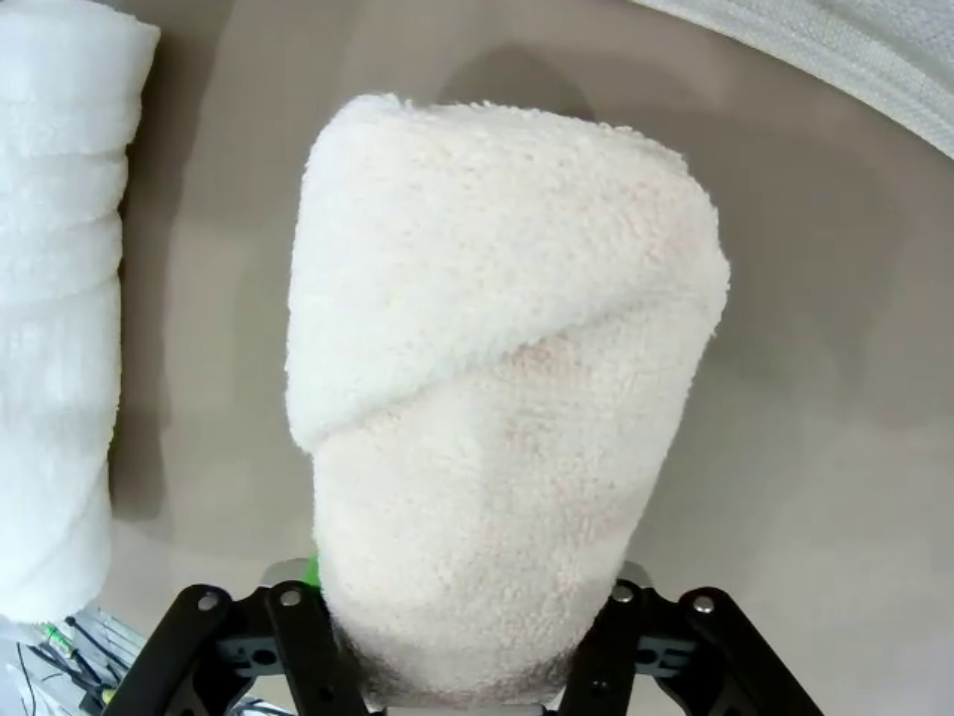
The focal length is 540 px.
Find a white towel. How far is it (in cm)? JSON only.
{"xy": [512, 272], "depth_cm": 6.7}
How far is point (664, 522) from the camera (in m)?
0.156
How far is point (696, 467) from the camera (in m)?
0.148
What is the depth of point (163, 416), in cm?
17.5
